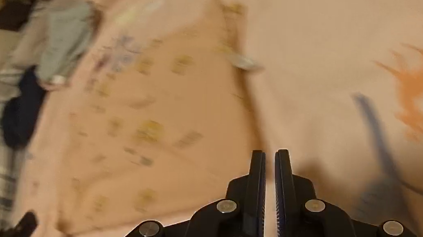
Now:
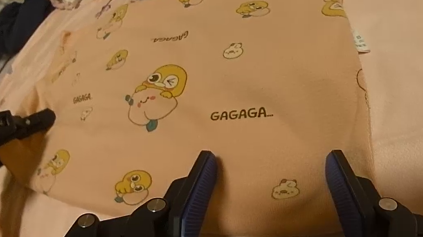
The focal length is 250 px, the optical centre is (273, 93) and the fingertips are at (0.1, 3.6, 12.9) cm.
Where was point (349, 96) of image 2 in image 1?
[237, 113]
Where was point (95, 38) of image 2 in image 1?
[93, 113]
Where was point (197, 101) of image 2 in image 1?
[170, 139]
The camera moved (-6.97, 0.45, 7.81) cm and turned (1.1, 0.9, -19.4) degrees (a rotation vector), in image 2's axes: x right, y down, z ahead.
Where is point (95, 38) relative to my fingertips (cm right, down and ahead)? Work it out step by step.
In image 1: (93, 113)
Lens distortion: too large to triangulate
Depth by eye ≈ 22.2 cm
Right of the camera ≈ -19.9 cm
Down from the camera ≈ -6.1 cm
Offset = (right, down, depth) - fingertips = (-19.9, -6.1, 22.2) - (0.1, 3.6, 12.9) = (-20.0, -9.7, 9.3) cm
Is that point where the fingertips would close? no
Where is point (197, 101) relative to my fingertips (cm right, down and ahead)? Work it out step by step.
In image 1: (170, 139)
Lens distortion: too large to triangulate
Depth by eye ≈ 14.6 cm
Right of the camera ≈ -4.6 cm
Down from the camera ≈ 0.5 cm
Offset = (right, down, depth) - fingertips = (-4.6, 0.5, 14.6) - (0.1, 3.6, 12.9) = (-4.7, -3.1, 1.7) cm
Is that point where the fingertips would close? no
